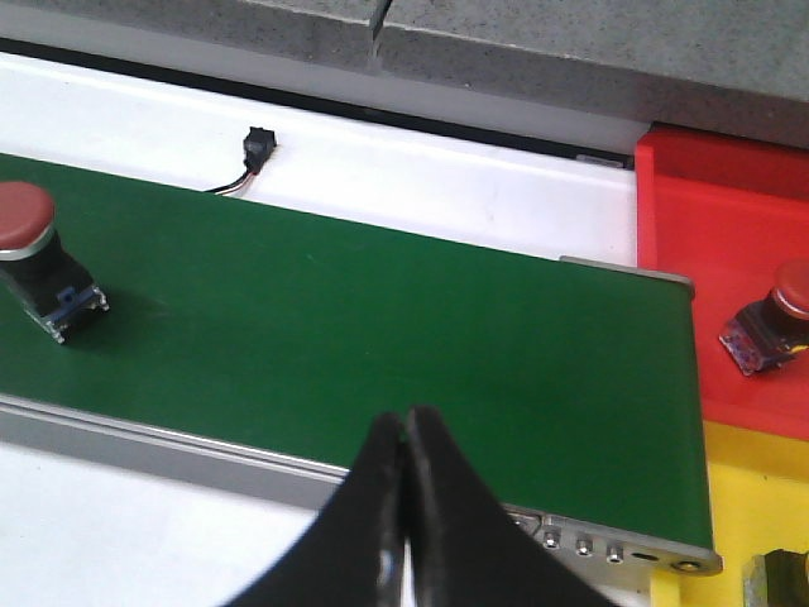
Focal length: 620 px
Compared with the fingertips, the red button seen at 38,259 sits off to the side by 16.4 centimeters left.
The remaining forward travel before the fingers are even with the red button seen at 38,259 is 16.5 centimeters.
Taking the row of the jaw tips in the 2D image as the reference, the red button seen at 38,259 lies above it.
